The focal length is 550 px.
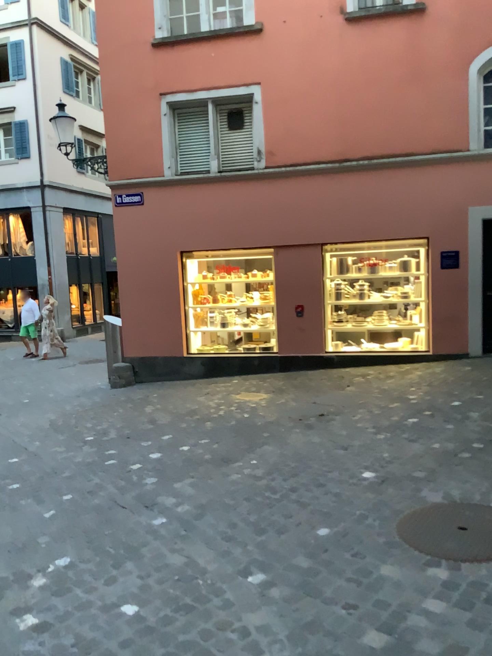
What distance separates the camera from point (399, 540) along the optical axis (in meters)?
2.99

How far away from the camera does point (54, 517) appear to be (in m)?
3.79

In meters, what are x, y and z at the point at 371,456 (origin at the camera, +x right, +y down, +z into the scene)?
(1.02, 1.09, 4.39)

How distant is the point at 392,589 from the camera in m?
2.53

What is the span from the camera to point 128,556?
3.09 metres

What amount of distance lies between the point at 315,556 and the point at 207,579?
58cm

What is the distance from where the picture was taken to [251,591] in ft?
8.57

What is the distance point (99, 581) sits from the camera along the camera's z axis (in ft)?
9.25

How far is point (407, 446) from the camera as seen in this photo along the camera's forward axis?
4531mm

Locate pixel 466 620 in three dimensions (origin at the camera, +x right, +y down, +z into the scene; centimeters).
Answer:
(91, 123, 225)

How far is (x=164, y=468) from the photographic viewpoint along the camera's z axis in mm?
4680

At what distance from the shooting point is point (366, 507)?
3.45 m

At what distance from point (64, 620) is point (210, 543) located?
0.92 m

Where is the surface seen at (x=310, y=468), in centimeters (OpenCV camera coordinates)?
(51, 115, 425)
